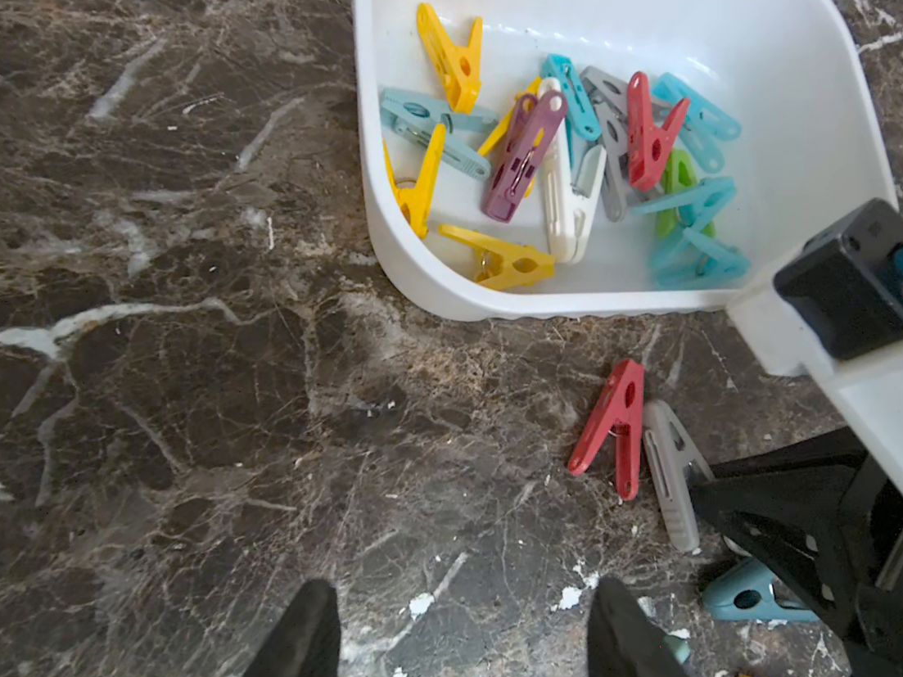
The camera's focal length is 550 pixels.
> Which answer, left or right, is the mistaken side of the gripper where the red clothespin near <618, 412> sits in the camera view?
Left
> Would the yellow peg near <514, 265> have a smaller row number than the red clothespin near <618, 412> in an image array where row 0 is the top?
Yes
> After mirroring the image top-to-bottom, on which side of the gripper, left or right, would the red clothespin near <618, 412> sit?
Right
